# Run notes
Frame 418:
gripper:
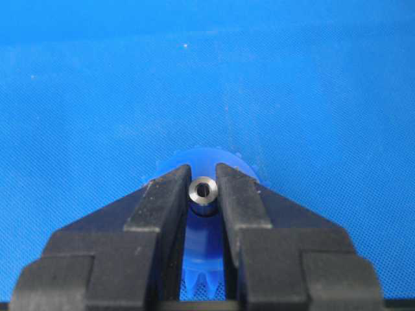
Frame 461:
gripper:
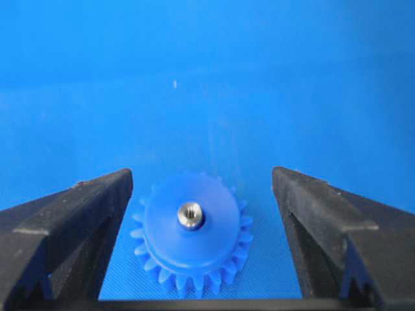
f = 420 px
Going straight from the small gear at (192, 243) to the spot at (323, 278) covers 4 inches.
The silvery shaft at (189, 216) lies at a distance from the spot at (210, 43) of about 6 inches.
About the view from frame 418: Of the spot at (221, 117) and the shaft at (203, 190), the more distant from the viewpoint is the spot at (221, 117).
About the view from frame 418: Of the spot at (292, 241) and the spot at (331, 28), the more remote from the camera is the spot at (331, 28).
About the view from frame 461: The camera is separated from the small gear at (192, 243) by 8 inches.
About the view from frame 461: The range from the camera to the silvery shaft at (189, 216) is 8 inches.
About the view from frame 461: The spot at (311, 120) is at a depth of 11 inches.
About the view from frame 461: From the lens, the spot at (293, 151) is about 11 inches away.
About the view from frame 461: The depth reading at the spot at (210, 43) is 12 inches.
